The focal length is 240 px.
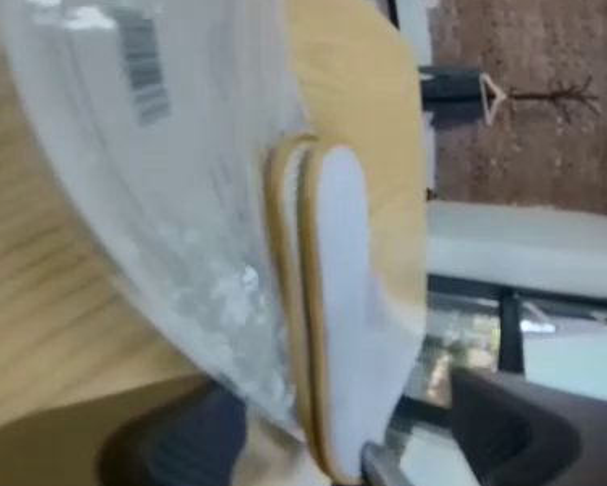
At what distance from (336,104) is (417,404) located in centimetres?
85.7

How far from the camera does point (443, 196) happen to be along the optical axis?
2137mm

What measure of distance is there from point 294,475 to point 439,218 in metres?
1.820

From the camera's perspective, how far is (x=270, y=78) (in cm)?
11.5

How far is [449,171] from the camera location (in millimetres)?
2022

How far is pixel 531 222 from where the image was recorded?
4.240ft

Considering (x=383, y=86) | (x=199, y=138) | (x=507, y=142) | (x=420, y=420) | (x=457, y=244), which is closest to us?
(x=199, y=138)

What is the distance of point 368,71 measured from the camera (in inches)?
7.92

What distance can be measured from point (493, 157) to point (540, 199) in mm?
589

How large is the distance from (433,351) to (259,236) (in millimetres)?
1421

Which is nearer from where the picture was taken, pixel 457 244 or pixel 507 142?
pixel 457 244

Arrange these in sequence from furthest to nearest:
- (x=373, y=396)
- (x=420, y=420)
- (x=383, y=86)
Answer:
(x=420, y=420)
(x=373, y=396)
(x=383, y=86)

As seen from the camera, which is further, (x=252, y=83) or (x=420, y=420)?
(x=420, y=420)

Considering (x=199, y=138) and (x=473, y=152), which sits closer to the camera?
(x=199, y=138)

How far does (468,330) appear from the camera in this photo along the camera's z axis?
1.174 meters

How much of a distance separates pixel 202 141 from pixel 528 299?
1584 mm

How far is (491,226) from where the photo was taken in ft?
4.343

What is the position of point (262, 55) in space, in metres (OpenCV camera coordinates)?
(-0.024, -0.094, 0.108)

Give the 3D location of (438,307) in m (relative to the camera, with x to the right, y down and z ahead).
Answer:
(0.851, 0.416, 1.361)

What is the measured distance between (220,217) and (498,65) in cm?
261.9

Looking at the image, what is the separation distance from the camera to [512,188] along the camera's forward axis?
168.1 centimetres

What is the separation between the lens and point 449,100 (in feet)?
5.327

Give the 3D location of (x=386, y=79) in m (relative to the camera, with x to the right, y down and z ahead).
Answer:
(0.086, -0.186, 0.235)
